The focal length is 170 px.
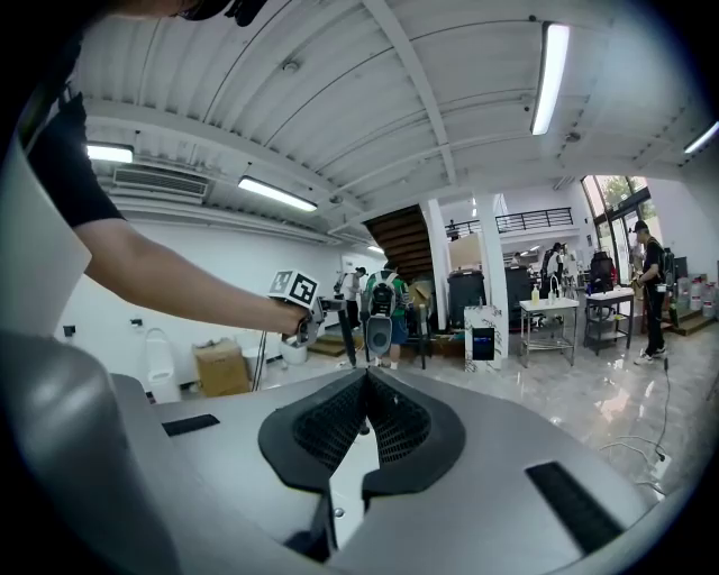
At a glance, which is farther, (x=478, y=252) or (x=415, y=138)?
(x=478, y=252)

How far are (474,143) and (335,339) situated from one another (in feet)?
13.625

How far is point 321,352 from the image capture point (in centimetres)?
325.3

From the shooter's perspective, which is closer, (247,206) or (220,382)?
(220,382)

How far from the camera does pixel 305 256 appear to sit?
12.701 ft

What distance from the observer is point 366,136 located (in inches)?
61.13

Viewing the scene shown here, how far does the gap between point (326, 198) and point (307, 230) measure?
3.808ft

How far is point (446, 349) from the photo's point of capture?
245.3cm

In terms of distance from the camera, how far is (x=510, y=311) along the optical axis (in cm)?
216.2

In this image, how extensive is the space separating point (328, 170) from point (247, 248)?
2.022m

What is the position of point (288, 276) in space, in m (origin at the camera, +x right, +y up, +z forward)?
(-0.158, 0.019, 0.321)

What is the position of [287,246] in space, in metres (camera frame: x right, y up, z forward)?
(-1.753, 0.873, 3.461)

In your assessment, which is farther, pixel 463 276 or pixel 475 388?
pixel 463 276

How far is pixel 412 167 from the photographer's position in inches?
85.47

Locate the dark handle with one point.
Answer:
(349, 338)

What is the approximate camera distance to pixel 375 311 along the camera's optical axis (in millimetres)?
2073

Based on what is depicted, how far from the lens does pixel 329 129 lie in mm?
1398

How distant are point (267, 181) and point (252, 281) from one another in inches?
68.83
